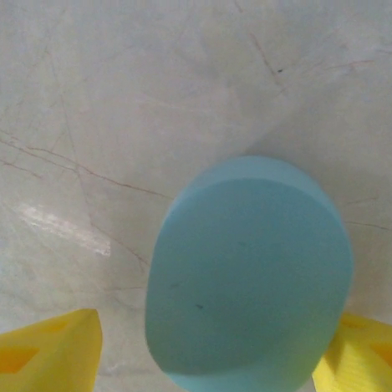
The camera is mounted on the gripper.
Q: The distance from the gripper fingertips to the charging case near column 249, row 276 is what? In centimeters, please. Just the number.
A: 3.4
